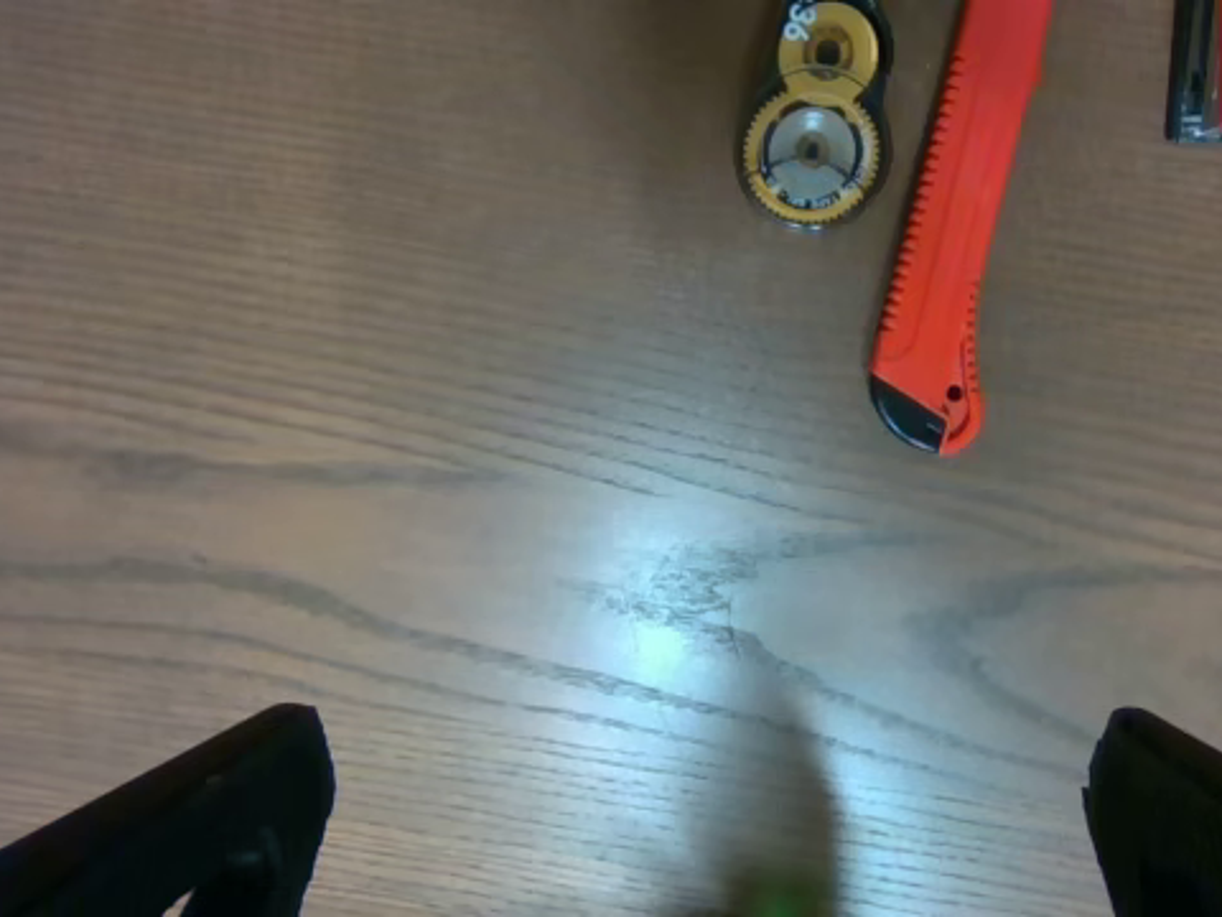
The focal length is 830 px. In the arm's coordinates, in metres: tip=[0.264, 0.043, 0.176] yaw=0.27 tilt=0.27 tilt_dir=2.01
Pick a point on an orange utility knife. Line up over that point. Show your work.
Orange utility knife: at (925, 360)
Where the gripper would land: (722, 455)
Error right in the picture ≈ 0.062 m
Error up in the picture ≈ 0.034 m
Picture right, in the arm's axes = (cos(yaw), sin(yaw)) = (cos(0.27), sin(0.27)) = (0.964, 0.267)
Picture up, in the arm's axes = (-sin(yaw), cos(yaw)) = (-0.267, 0.964)
Move = error right · picture right + error up · picture up = 0.062 · (0.964, 0.267) + 0.034 · (-0.267, 0.964) = (0.051, 0.049) m
Target = tip + move = (0.264, 0.043) + (0.051, 0.049) = (0.315, 0.092) m
Length of the move = √(0.051² + 0.049²) = 0.071 m
Lined up before the move (within 0.02 m)? 0.071 ≥ 0.02, so no
